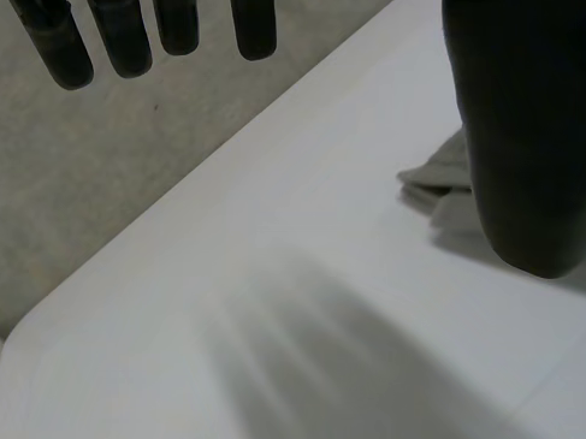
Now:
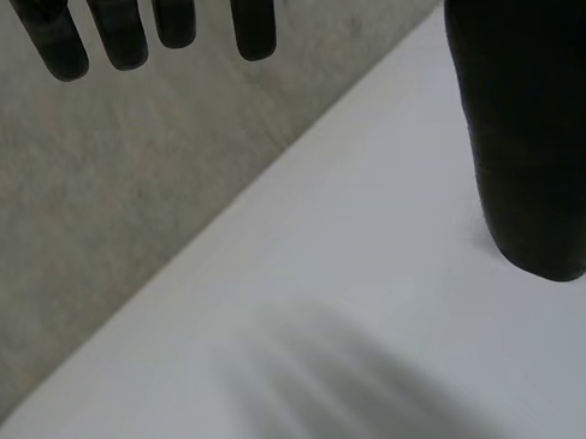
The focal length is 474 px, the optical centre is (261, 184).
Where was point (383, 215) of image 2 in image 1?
[404, 126]
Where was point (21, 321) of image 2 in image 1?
[37, 225]
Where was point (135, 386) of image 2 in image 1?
[149, 283]
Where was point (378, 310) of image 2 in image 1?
[396, 207]
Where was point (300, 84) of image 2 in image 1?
[323, 7]
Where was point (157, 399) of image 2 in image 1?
[171, 292]
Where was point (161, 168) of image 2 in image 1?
[179, 84]
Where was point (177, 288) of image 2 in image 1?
[191, 199]
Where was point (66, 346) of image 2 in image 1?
[80, 253]
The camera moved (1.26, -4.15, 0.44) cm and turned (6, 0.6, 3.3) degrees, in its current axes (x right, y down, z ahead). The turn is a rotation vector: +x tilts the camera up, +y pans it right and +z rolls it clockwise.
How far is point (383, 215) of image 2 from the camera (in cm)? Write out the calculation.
In image 1: (404, 126)
Lens distortion: small
Corrected for the turn = (404, 126) rotated by (-6, -0.6, -3.3) degrees = (395, 168)
Shift in y = 168 - 215 = -47 px
Pixels from centre = 168 - 184 = -16 px
Depth = (focal length * move down - pixels from centre * move ahead) / shift = (474 * (-4.15) - (-16) * 0.44) / (-47) = (-1967.1 - (-7.04)) / (-47) = -1960.06 / (-47) = 41.7 cm
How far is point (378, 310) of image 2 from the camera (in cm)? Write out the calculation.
In image 1: (396, 207)
Lens distortion: small
Corrected for the turn = (396, 207) rotated by (-6, -0.6, -3.3) degrees = (394, 249)
Shift in y = 249 - 310 = -61 px
Pixels from centre = 249 - 184 = 65 px
Depth = (focal length * move down - pixels from centre * move ahead) / shift = (474 * (-4.15) - 65 * 0.44) / (-61) = (-1967.1 - 28.6) / (-61) = -1995.7 / (-61) = 32.7 cm
